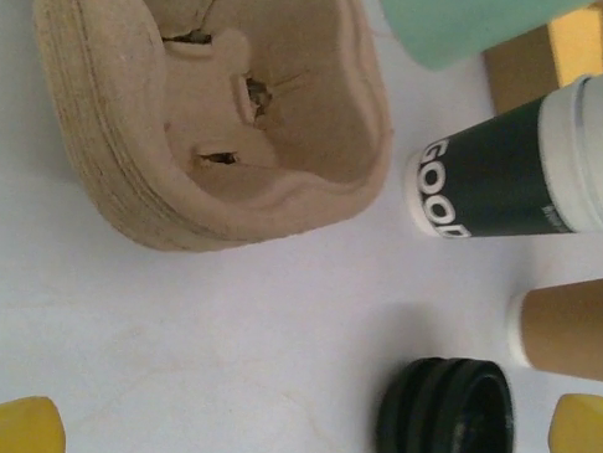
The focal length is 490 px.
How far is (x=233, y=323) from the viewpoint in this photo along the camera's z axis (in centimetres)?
21.6

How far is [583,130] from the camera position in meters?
0.233

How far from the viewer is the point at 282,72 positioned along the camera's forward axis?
0.611ft

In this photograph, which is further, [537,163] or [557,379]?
[557,379]

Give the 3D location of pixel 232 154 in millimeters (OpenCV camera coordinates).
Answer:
(-25, -26, 179)

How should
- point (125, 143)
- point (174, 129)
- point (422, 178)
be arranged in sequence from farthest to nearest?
point (422, 178) > point (174, 129) > point (125, 143)

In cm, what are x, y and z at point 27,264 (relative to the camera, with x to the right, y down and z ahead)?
(-9.3, 1.3, 16.3)

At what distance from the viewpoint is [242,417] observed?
0.212m

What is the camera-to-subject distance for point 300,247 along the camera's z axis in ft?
0.822

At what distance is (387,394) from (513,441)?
8.7 cm

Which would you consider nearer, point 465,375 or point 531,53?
point 465,375

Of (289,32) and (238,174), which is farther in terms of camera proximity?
(289,32)

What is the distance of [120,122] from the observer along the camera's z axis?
0.115 m

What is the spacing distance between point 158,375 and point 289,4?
0.494 feet

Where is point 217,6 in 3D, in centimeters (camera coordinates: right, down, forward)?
(-3.0, -7.8, 17.6)

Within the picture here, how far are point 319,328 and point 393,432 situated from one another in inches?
2.57

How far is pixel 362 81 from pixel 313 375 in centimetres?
14.5

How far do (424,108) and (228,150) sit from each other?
21.7 cm

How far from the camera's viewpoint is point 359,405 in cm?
26.3

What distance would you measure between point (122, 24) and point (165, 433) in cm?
14.7

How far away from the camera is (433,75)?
1.207 ft

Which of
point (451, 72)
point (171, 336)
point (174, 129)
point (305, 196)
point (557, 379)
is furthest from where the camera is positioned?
point (557, 379)

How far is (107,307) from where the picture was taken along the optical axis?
180mm
